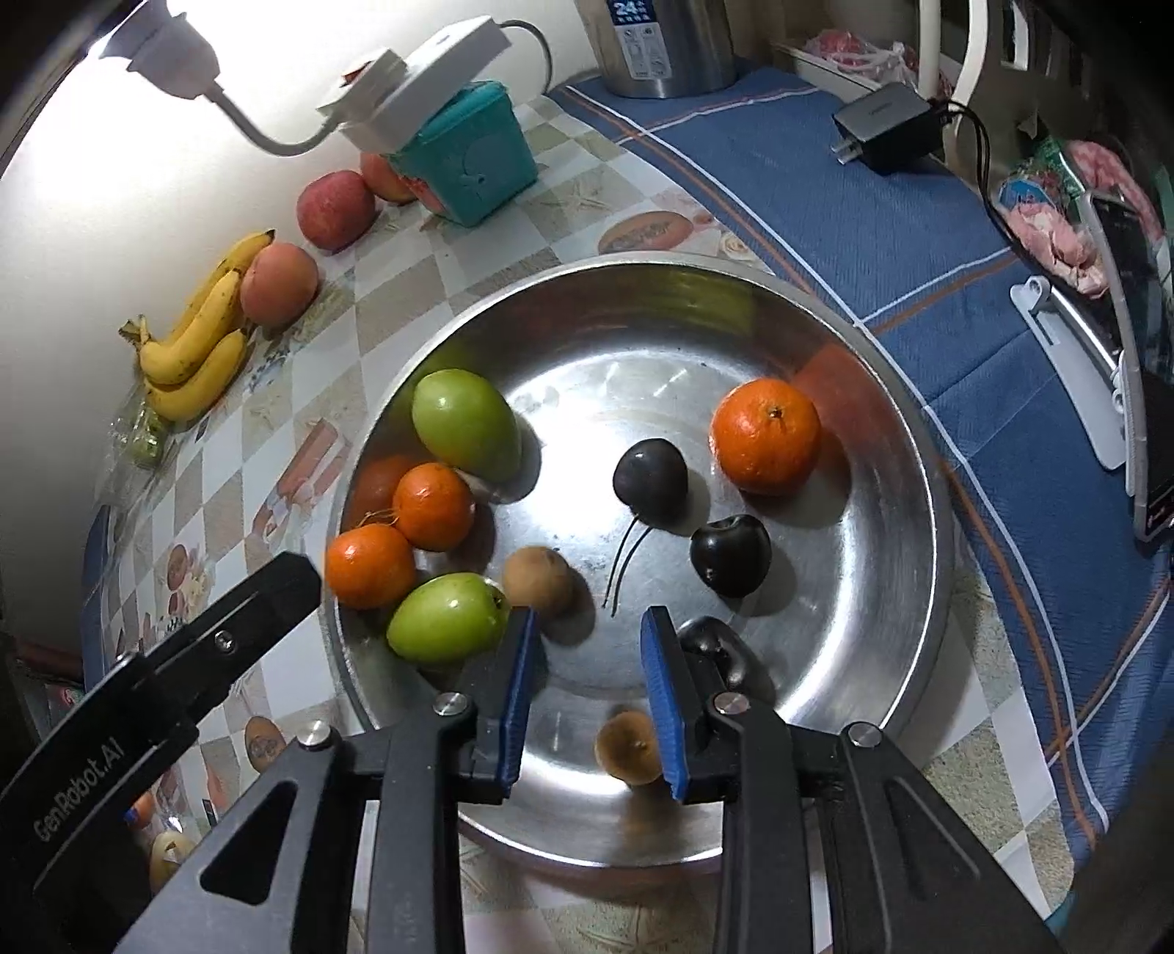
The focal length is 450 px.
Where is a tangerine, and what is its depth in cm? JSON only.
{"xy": [764, 428], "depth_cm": 13.3}
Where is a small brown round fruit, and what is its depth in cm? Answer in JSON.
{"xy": [625, 746], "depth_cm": 12.9}
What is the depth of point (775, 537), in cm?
15.4
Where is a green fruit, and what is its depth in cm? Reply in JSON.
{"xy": [462, 419], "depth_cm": 16.7}
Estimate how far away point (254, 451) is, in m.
0.262
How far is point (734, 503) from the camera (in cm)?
16.2
